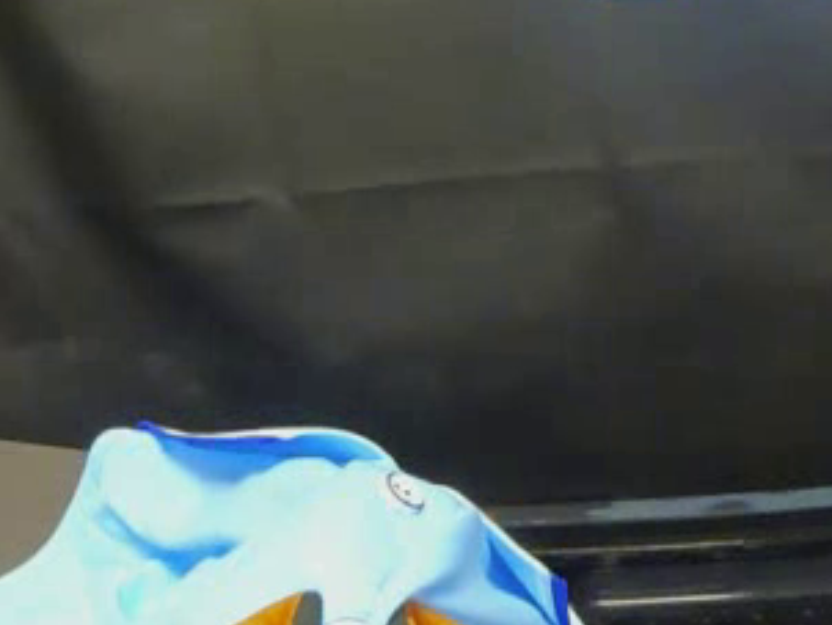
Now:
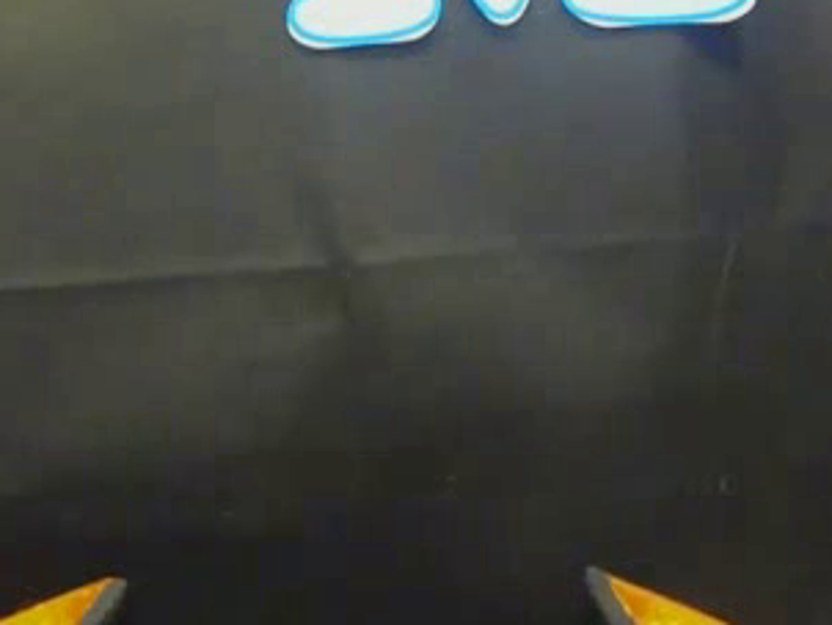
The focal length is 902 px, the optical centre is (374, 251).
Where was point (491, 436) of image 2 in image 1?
[737, 311]
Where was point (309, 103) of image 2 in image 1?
[585, 35]
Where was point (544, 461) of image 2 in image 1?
[778, 333]
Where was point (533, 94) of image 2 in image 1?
[772, 28]
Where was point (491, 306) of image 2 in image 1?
[740, 205]
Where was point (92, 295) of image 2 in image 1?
[413, 196]
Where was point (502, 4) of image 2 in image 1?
out of view
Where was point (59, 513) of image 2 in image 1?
[374, 378]
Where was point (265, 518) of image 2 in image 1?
[551, 376]
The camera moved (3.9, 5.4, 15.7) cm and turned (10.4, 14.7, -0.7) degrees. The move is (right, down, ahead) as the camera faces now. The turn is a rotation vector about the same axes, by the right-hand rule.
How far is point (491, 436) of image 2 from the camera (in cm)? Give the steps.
Same point in image 1: (737, 311)
Lens distortion: too large to triangulate
Depth ≈ 70.9 cm
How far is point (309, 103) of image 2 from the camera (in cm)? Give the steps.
Same point in image 1: (585, 35)
Lens distortion: too large to triangulate
Depth ≈ 67.5 cm
